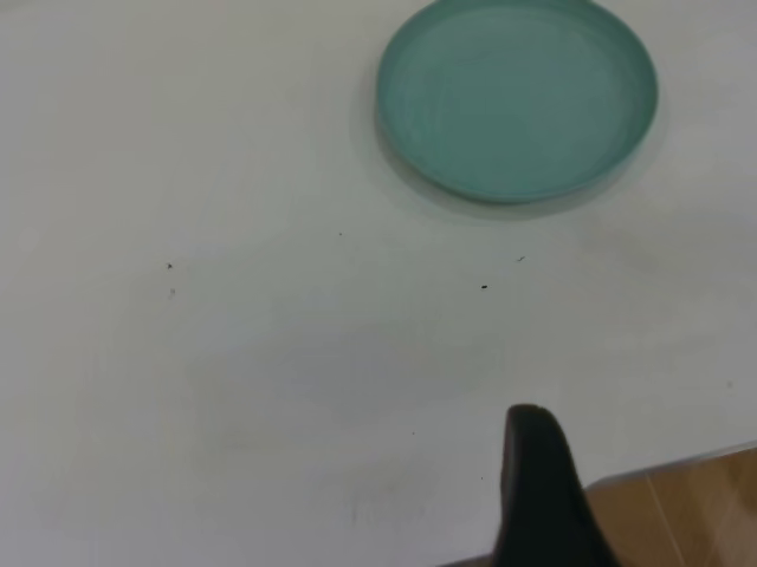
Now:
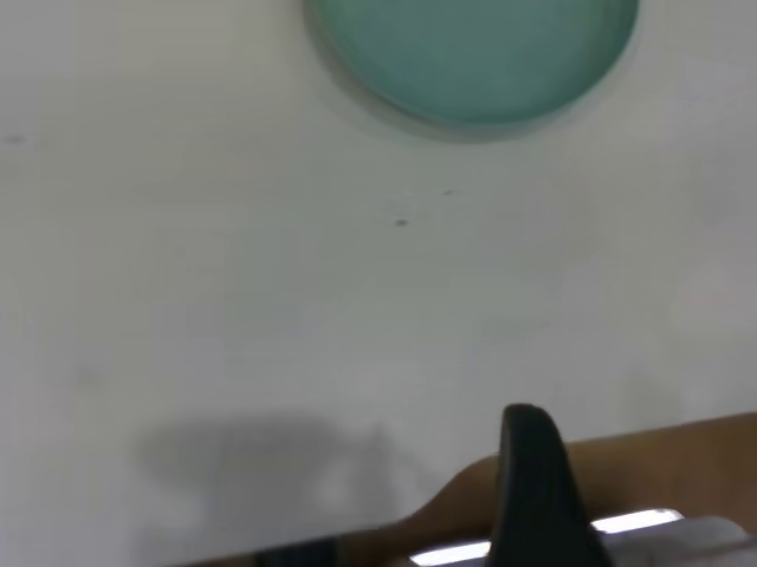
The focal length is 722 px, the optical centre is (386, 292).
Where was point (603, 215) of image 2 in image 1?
[670, 258]
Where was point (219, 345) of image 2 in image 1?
[341, 404]
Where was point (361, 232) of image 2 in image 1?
[452, 299]
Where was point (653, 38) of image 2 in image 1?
[683, 116]
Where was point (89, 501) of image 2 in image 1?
[241, 548]
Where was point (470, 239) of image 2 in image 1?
[549, 292]
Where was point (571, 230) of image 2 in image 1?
[642, 274]
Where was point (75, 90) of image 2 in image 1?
[218, 227]
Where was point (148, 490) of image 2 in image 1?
[291, 535]
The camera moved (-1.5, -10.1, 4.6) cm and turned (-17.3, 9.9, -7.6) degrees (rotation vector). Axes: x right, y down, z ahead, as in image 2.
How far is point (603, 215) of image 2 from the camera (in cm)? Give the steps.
Same point in image 1: (670, 258)
Lens distortion: small
With the camera's turn undone = (670, 258) rotated by (17.3, -9.9, 7.6) degrees = (561, 68)
Disparity in y = 68 - 215 = -147 px
Pixels from centre = 68 - 292 = -224 px
Depth = (focal length * move down - pixels from centre * move ahead) / disparity = (722 * (-10.1) - (-224) * 4.6) / (-147) = (-7292.2 - (-1030.4)) / (-147) = -6261.8 / (-147) = 42.6 cm
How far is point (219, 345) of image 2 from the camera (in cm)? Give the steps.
Same point in image 1: (341, 404)
Lens distortion: small
With the camera's turn undone = (341, 404) rotated by (17.3, -9.9, 7.6) degrees = (212, 169)
Disparity in y = 169 - 345 = -176 px
Pixels from centre = 169 - 292 = -123 px
Depth = (focal length * move down - pixels from centre * move ahead) / disparity = (722 * (-10.1) - (-123) * 4.6) / (-176) = (-7292.2 - (-565.8)) / (-176) = -6726.4 / (-176) = 38.2 cm
